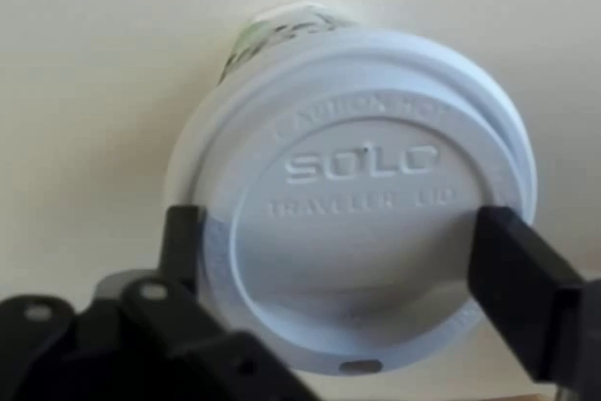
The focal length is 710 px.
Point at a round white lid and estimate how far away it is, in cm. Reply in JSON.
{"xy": [363, 208], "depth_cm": 16.0}
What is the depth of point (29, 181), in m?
0.311
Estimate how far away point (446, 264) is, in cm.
16.7
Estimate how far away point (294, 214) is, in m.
0.159
